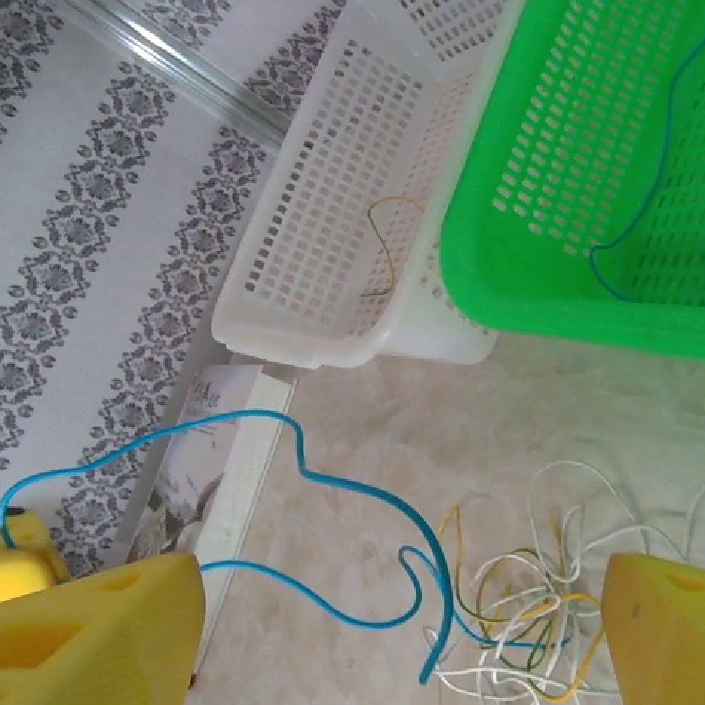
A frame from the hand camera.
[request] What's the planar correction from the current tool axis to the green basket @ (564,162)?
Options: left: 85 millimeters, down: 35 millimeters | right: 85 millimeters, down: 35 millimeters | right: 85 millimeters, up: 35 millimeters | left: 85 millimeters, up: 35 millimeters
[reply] right: 85 millimeters, up: 35 millimeters
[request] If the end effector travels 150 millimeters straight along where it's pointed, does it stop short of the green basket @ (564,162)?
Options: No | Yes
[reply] Yes
